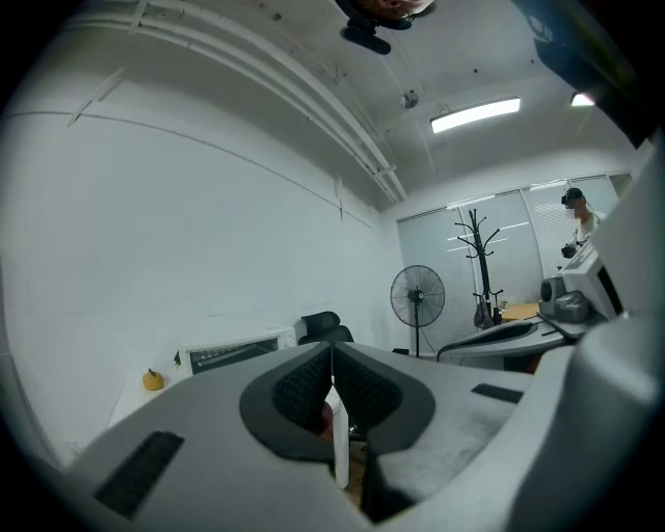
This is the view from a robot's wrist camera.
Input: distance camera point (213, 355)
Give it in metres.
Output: It's 0.56 metres away.
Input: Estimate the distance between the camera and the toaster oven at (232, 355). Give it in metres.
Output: I'd say 0.62 metres.
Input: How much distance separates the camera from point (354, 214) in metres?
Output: I'd estimate 2.15 metres.
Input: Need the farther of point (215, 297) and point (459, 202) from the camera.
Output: Farther: point (459, 202)
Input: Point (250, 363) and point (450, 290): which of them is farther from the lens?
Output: I'd go with point (450, 290).
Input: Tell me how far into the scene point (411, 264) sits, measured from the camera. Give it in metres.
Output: About 2.56 metres.
